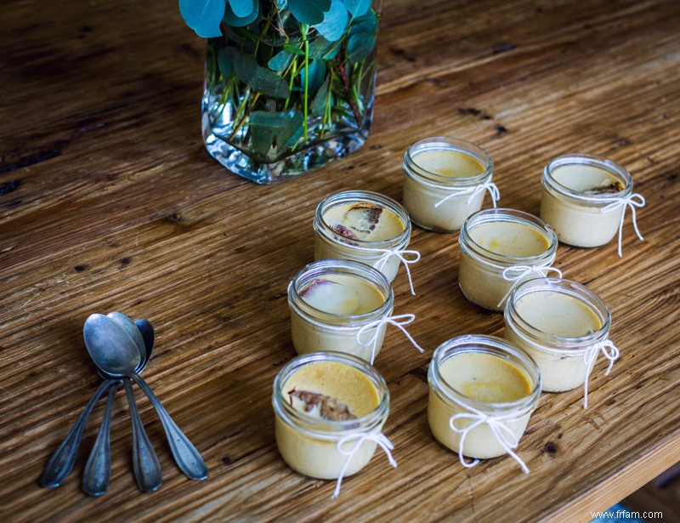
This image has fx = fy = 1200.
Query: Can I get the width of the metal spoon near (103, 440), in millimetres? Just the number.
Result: 29
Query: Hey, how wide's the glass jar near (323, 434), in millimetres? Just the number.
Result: 75
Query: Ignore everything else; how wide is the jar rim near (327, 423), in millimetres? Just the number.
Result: 70
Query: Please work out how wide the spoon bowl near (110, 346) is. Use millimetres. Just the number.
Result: 29
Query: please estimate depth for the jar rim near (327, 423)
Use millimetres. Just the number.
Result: 704
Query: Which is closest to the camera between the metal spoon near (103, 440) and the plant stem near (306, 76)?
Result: metal spoon
